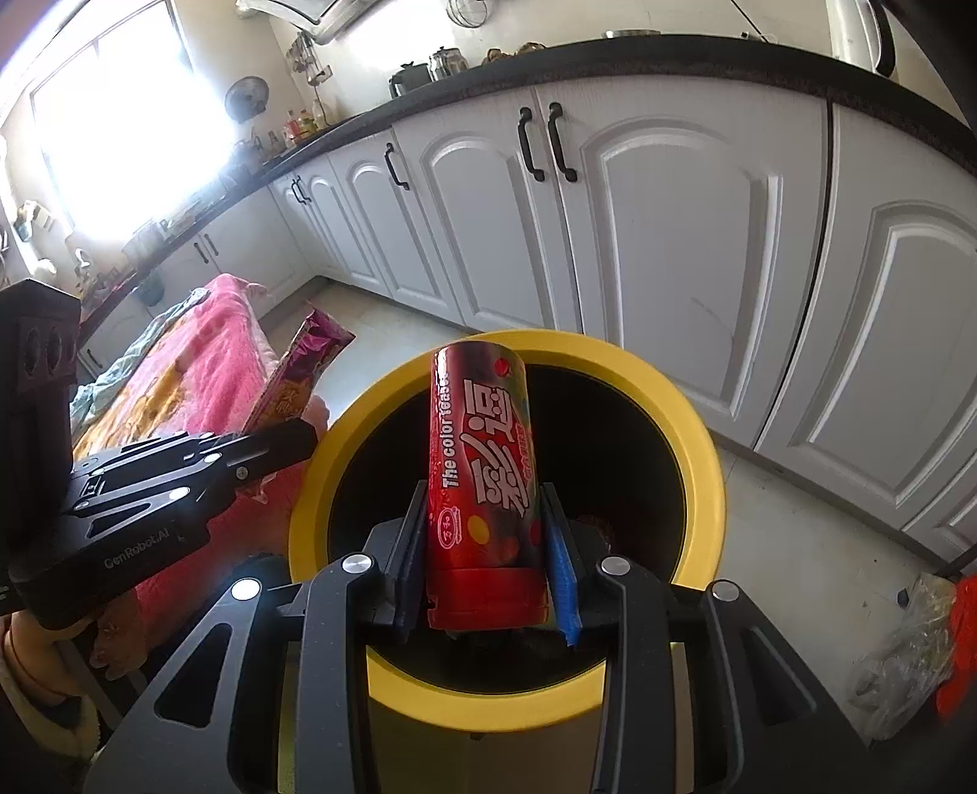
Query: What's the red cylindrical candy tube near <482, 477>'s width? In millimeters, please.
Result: 31 mm
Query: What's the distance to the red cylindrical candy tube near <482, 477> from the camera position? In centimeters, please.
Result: 10 cm
